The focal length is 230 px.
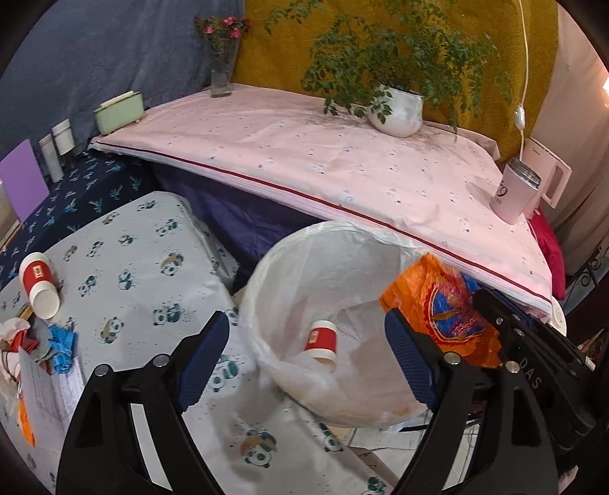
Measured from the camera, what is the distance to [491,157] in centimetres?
59.0

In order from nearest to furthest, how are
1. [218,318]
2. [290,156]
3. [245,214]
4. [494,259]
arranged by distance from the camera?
1. [218,318]
2. [494,259]
3. [290,156]
4. [245,214]

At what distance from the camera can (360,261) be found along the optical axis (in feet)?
1.133

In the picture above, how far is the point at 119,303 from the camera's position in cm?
20.9

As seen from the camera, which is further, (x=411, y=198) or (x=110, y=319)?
(x=411, y=198)

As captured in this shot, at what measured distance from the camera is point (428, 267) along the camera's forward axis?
0.190m

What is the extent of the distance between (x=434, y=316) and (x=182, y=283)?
0.853ft

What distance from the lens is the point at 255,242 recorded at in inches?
28.07

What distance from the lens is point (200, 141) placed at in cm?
40.4

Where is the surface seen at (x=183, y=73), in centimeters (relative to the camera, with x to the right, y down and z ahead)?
(-56.7, -80.9, 75.5)

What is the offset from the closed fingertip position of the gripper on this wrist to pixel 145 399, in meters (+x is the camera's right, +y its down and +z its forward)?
(-0.049, 0.012, -0.082)

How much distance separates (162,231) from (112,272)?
0.324ft

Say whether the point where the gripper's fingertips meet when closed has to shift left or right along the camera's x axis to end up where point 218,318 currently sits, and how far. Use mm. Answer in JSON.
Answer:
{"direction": "left", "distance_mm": 41}

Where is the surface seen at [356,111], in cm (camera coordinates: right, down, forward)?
(13.5, -35.9, 53.5)

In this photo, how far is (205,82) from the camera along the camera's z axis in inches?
35.21

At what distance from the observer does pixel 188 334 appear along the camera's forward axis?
0.657 feet

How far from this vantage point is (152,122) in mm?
588

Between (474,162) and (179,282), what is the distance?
0.797 metres

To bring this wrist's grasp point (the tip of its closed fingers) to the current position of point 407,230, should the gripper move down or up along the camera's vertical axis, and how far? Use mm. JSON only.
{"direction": "up", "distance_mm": 56}

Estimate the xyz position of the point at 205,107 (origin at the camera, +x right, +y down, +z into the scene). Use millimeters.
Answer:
(-364, -509, 686)

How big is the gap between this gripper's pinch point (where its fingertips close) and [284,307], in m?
0.211

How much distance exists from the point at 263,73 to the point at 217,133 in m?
0.652

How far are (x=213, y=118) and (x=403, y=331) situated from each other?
0.703m

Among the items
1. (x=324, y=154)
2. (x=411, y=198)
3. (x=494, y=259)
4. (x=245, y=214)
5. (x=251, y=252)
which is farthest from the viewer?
(x=251, y=252)

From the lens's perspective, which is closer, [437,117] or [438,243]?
[438,243]

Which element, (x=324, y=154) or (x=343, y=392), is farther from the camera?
(x=324, y=154)

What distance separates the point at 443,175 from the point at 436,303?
0.386m
